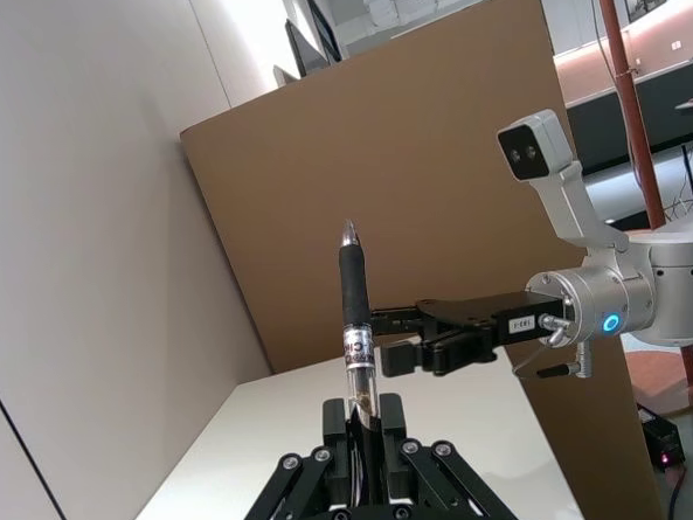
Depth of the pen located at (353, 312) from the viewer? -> Roughly 192 mm from the viewpoint.
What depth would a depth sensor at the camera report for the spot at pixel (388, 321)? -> Close to 356 mm.
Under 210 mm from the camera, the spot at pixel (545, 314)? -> No.
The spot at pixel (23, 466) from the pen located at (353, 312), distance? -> Looks like 470 mm.
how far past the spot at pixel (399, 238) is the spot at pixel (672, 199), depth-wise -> About 1802 mm.
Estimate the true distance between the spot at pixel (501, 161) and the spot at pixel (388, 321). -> roughly 538 mm
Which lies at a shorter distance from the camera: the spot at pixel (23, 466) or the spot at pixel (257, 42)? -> The spot at pixel (23, 466) is closer to the camera.
